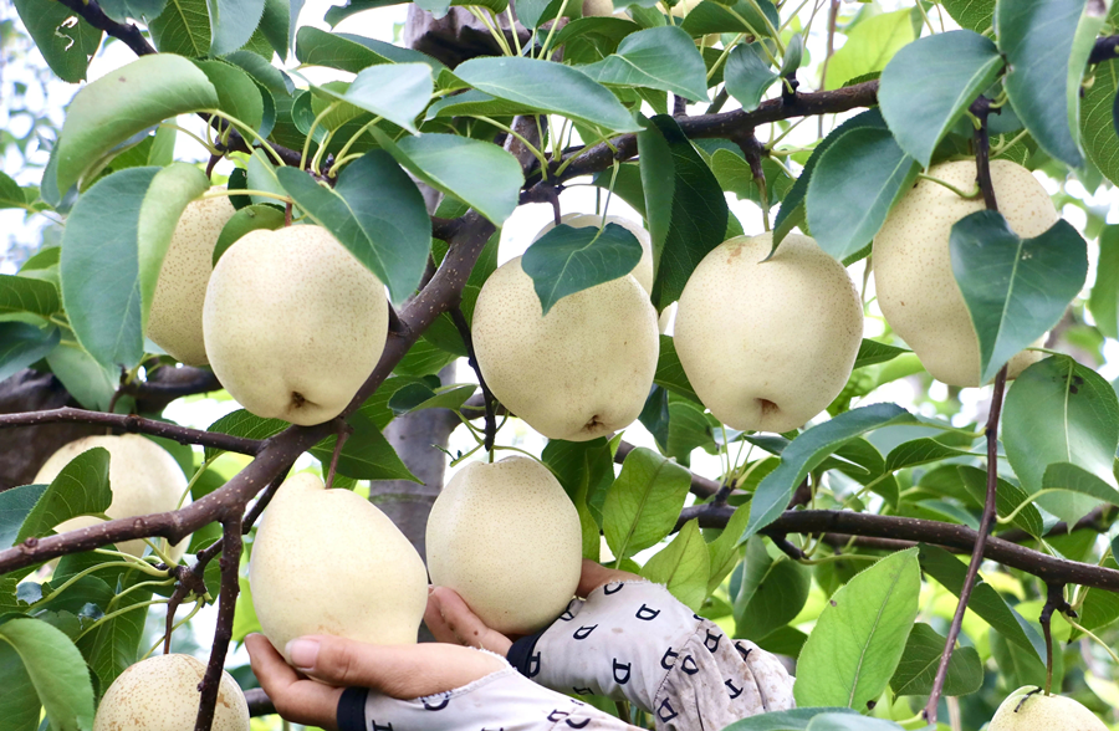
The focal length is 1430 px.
Operator: what depth is the green leaf at [122, 256] at
(in centimetres)
Robot: 61.8 cm
Operator: what depth is the ripe pear at [931, 262] at
(in centimetres)
Robot: 66.7 cm
Operator: How wide does the ripe pear at [931, 262] measure (centimetres)?
Robot: 9.6 cm
